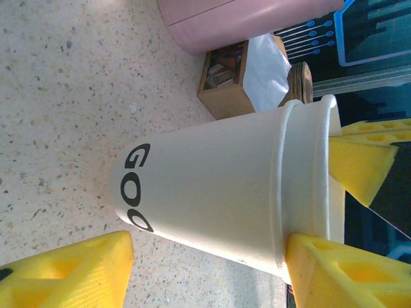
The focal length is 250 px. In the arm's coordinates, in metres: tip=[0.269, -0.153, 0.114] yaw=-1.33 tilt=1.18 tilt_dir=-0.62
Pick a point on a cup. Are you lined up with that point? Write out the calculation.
Cup: at (218, 186)
Spot straight below the gripper: (51, 226)
Error right in the picture ~ 0.008 m
Error up in the picture ~ 0.023 m
Picture right, in the arm's axes = (cos(yaw), sin(yaw)) = (cos(-1.33), sin(-1.33)) = (0.238, -0.971)
Picture up, in the arm's axes = (-sin(yaw), cos(yaw)) = (0.971, 0.238)
Move = error right * picture right + error up * picture up = 0.008 * (0.238, -0.971) + 0.023 * (0.971, 0.238) = (0.024, -0.002) m
New position = tip + move = (0.269, -0.153) + (0.024, -0.002) = (0.293, -0.155) m
Length of the move = sqrt(0.024**2 + (-0.002)**2) = 0.024 m
Lined up (within 0.02 m)? 0.024 >= 0.02, so no
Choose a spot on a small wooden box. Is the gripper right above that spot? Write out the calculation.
Small wooden box: at (225, 80)
Spot straight below the gripper: (51, 226)
Error right in the picture ~ 0.154 m
Error up in the picture ~ 0.149 m
Picture right, in the arm's axes = (cos(yaw), sin(yaw)) = (cos(-1.33), sin(-1.33)) = (0.238, -0.971)
Picture up, in the arm's axes = (-sin(yaw), cos(yaw)) = (0.971, 0.238)
Move = error right * picture right + error up * picture up = 0.154 * (0.238, -0.971) + 0.149 * (0.971, 0.238) = (0.181, -0.114) m
New position = tip + move = (0.269, -0.153) + (0.181, -0.114) = (0.450, -0.267) m
Length of the move = sqrt(0.181**2 + (-0.114)**2) = 0.214 m
Lined up (within 0.02 m)? 0.214 >= 0.02, so no
